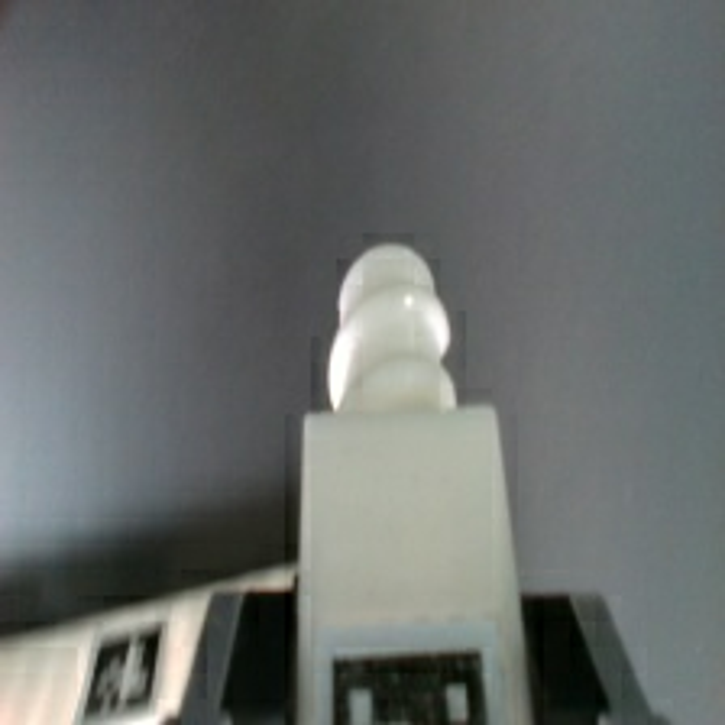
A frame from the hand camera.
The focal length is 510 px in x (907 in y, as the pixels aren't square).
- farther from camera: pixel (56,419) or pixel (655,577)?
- Pixel (655,577).
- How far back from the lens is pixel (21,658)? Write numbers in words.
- Seventeen centimetres.
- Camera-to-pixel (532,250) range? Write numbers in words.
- Sixteen centimetres.
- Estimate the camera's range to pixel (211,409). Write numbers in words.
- Sixteen centimetres.
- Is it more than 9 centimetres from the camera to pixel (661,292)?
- Yes.
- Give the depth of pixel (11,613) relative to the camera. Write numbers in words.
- Sixteen centimetres.
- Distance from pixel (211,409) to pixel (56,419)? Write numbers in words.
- Four centimetres.
